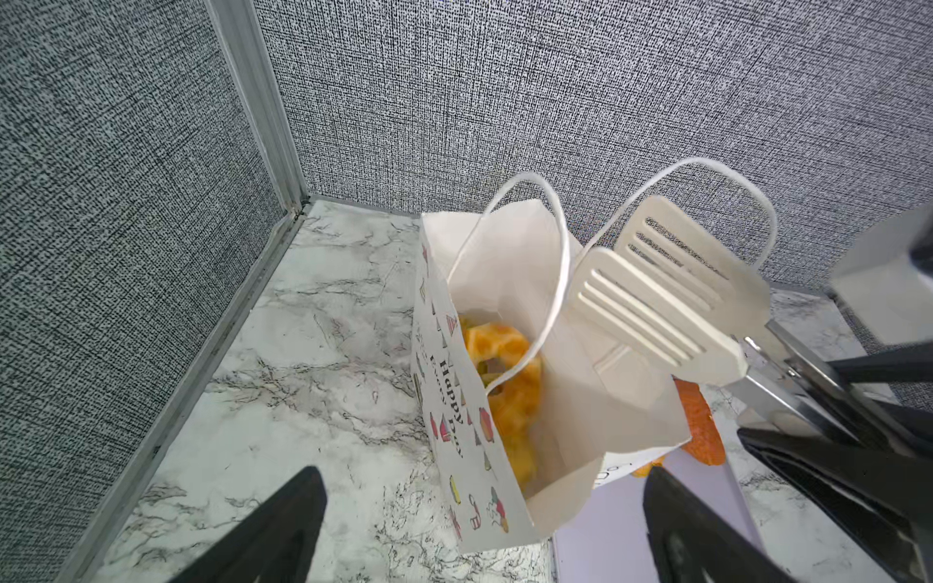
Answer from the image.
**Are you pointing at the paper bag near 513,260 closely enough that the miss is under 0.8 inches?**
no

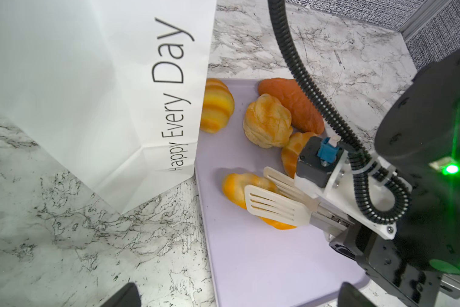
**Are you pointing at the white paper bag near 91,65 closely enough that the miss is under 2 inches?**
no

